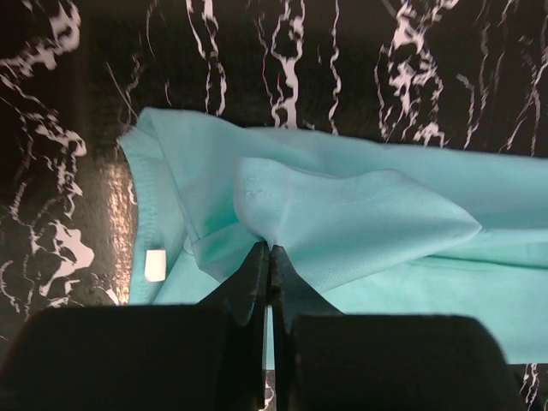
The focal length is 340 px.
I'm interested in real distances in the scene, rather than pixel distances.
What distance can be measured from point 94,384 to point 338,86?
26.6 centimetres

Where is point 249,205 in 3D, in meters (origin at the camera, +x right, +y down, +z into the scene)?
(-0.012, -0.001, 0.157)

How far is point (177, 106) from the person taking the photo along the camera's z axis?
237 millimetres

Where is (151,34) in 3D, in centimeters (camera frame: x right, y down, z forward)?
(-8.3, -11.7, 22.2)

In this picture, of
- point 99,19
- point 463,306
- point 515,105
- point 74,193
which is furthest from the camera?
point 463,306

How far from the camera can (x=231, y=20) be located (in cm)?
23.2

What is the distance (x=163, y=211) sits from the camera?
0.796 ft

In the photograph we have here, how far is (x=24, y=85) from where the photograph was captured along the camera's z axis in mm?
211

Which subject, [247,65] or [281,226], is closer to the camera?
[281,226]

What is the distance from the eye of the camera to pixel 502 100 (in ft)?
0.991

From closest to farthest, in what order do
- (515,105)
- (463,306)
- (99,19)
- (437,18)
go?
(99,19) < (437,18) < (515,105) < (463,306)

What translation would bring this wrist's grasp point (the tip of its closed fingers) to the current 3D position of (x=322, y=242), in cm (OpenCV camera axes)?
(2.7, -0.1, 2.7)

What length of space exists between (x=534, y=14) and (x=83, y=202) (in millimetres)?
402

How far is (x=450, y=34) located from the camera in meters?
0.275

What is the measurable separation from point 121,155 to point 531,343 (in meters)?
0.480

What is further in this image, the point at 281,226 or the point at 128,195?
the point at 128,195

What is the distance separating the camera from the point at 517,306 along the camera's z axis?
14.31 inches

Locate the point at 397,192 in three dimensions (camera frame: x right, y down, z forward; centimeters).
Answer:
(7.1, -1.0, 19.3)

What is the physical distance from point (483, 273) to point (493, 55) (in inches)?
8.04

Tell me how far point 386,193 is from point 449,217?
4.7 centimetres

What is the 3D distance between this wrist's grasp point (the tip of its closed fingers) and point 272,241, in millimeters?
8

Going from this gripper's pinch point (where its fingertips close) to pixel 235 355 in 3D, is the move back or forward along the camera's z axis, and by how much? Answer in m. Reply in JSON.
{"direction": "back", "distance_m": 0.100}

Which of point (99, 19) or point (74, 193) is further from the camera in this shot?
point (74, 193)

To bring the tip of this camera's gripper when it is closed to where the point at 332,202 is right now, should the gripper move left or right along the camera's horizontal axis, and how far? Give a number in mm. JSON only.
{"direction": "right", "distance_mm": 33}

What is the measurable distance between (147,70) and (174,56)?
0.021 meters

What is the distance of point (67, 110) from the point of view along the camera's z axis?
22.0cm

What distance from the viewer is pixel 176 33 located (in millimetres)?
226
